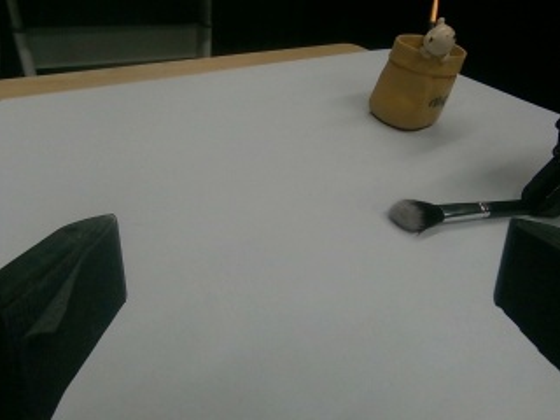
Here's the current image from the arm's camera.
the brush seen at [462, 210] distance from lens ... 11.2in
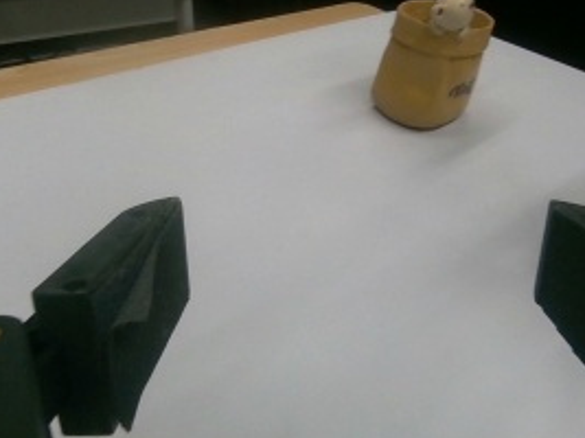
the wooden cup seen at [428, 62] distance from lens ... 12.9in
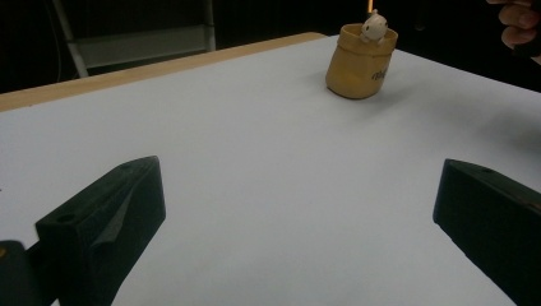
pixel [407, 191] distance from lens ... 9.5in
